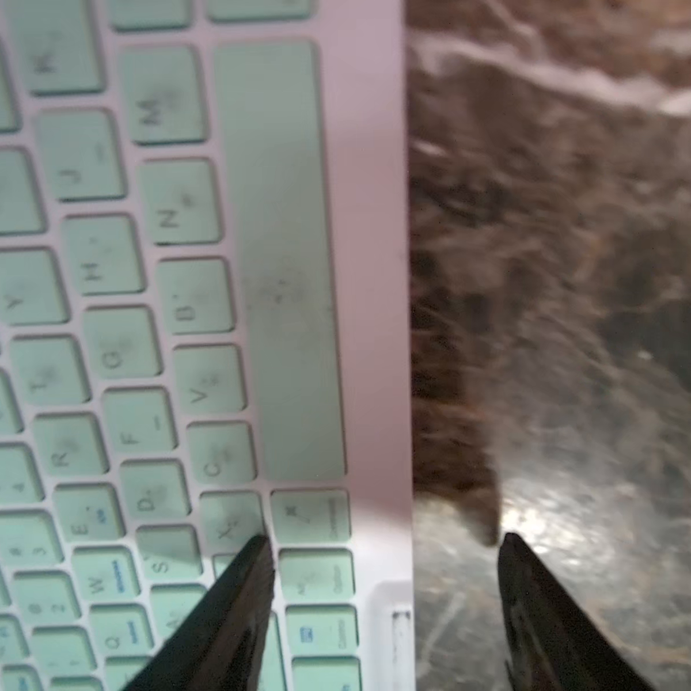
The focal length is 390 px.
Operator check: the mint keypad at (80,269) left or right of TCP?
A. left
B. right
A
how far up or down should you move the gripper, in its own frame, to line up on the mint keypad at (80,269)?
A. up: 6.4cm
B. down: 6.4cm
A
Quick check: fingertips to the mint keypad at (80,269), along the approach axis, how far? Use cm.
1.3cm.
